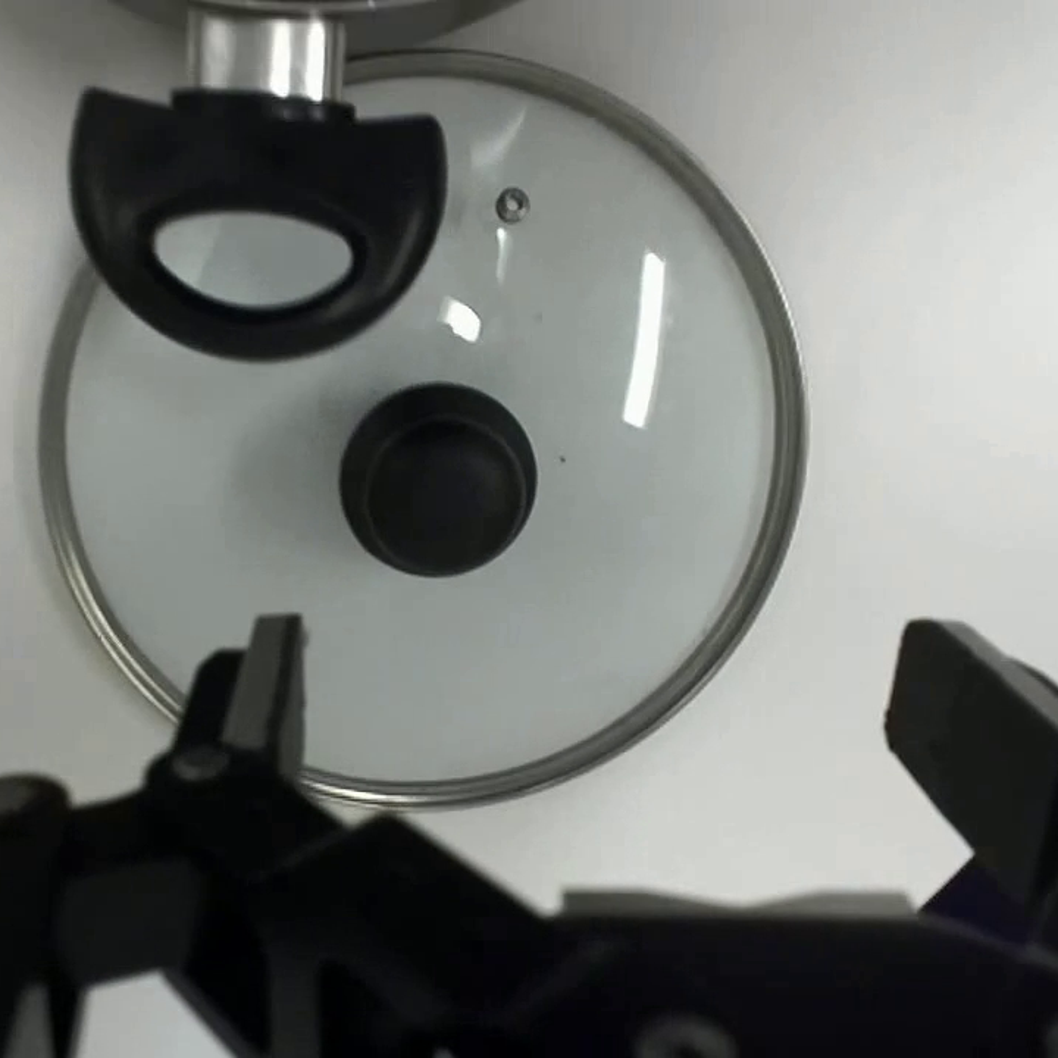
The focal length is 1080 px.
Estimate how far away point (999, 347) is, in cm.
35.7
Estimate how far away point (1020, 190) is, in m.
0.343
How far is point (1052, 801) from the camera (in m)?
0.126
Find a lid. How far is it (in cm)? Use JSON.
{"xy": [490, 487], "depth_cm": 32.3}
